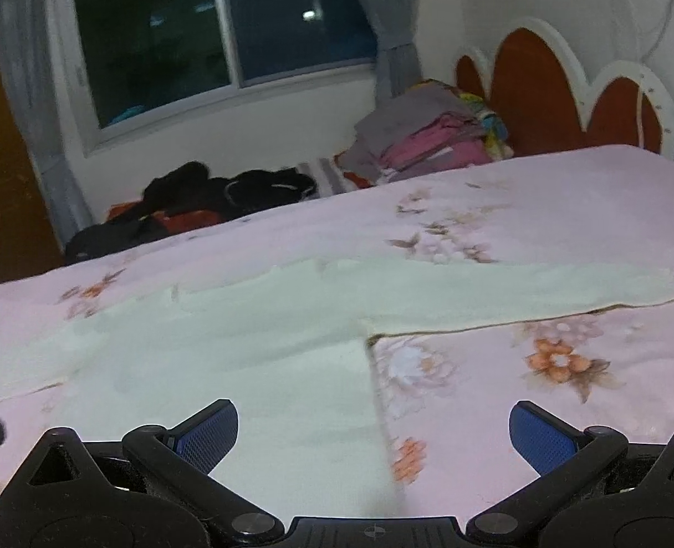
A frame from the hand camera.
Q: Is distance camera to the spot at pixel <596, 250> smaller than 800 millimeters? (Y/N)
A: Y.
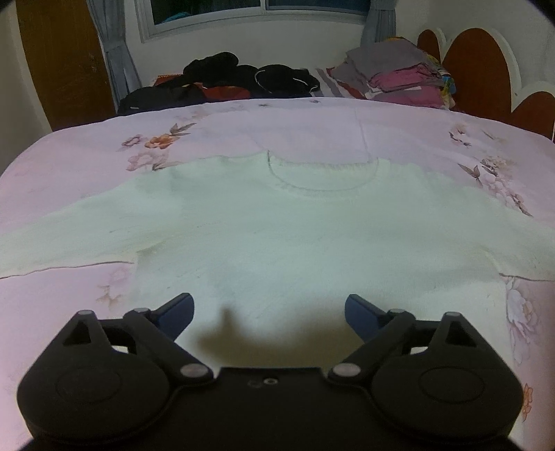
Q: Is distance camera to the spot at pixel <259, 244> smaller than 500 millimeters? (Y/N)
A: Y.
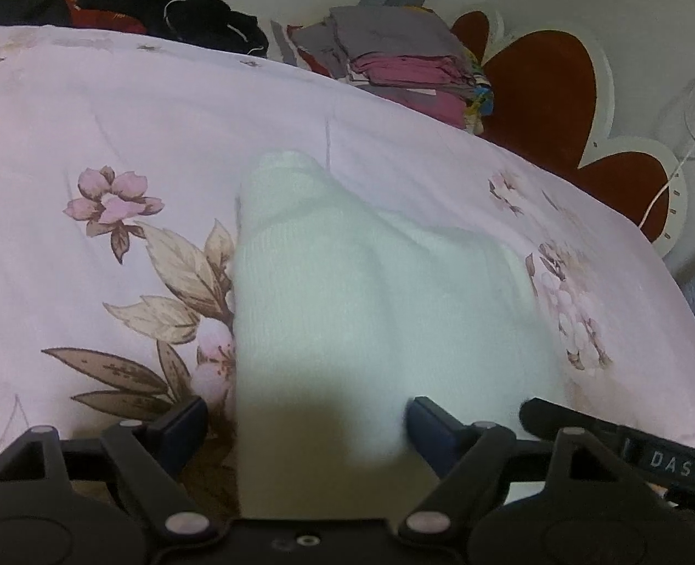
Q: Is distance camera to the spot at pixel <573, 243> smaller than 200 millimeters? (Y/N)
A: N.
